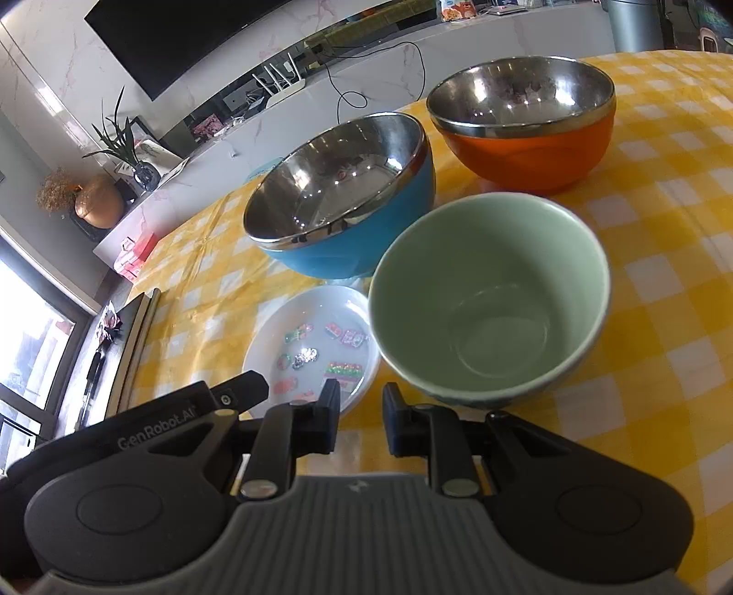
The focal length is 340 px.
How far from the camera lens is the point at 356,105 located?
1234 mm

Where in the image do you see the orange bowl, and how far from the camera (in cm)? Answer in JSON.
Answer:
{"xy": [527, 128], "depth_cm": 14.1}

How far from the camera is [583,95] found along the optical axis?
16.1cm

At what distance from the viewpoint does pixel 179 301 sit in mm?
348

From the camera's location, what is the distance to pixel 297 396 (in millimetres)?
198

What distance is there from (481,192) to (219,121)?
1737 mm

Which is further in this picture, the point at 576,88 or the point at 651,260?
the point at 576,88

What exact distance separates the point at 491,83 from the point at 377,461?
0.259 metres

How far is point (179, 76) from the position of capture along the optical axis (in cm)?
117.7

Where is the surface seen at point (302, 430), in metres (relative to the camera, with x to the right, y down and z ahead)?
(-0.016, 0.033, 0.088)

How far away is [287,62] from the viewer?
1236mm

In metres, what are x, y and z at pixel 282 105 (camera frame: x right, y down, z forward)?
(-0.321, -0.846, 1.224)

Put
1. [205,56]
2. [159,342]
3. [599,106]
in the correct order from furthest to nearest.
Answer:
[205,56]
[159,342]
[599,106]

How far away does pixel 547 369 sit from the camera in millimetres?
133

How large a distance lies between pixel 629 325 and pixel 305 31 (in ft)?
5.459

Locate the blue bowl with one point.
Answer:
(344, 206)

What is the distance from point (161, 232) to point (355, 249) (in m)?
1.943

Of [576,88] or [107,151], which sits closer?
[576,88]

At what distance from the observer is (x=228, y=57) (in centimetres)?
121.2

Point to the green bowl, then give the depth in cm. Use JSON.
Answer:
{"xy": [490, 298], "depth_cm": 16.4}
